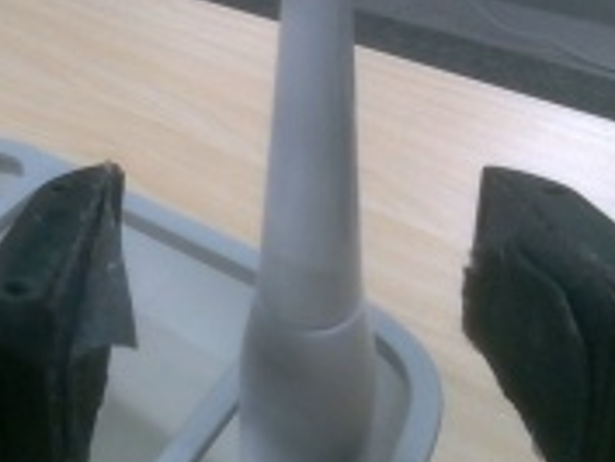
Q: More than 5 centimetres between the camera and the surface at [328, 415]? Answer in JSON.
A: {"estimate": true}
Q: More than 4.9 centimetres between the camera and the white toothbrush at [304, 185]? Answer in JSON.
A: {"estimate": true}
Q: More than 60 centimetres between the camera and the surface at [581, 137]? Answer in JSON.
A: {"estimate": false}
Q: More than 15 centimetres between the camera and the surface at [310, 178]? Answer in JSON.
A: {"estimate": false}
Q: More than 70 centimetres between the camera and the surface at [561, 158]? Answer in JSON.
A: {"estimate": false}
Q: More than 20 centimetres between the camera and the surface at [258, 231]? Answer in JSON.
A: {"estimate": true}
